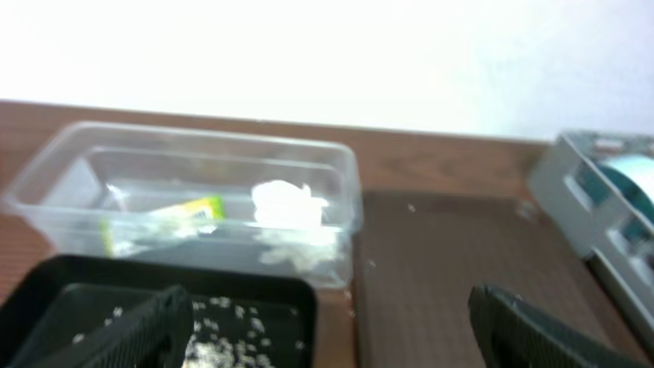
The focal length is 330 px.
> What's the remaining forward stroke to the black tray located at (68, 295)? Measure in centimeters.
17.6 centimeters.
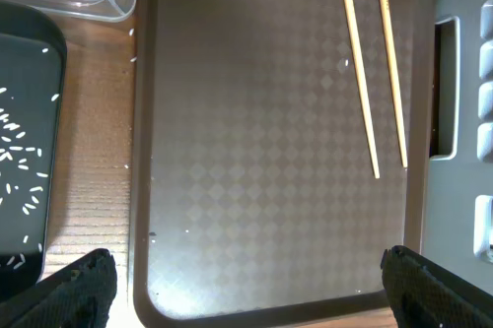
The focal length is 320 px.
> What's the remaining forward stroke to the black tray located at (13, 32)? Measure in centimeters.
16.4 centimeters.
